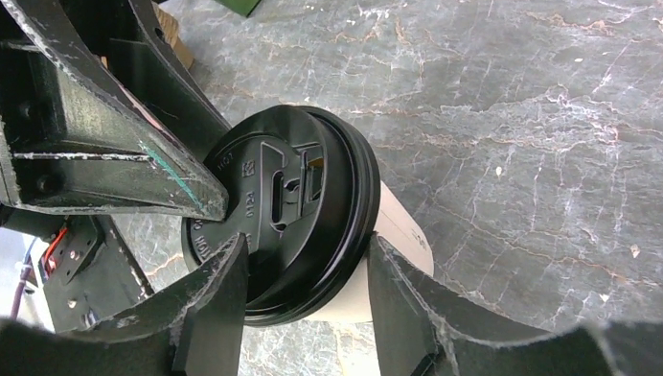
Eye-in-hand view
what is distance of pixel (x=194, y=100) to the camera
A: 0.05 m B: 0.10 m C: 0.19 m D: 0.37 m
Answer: C
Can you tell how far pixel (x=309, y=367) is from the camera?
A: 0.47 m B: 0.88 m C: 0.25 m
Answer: C
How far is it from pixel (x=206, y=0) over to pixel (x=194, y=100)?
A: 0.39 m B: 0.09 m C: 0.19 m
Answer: A
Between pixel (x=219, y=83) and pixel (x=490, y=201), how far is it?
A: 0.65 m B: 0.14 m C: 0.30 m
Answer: C
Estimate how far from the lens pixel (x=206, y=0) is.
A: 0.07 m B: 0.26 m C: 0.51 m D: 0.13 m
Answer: C
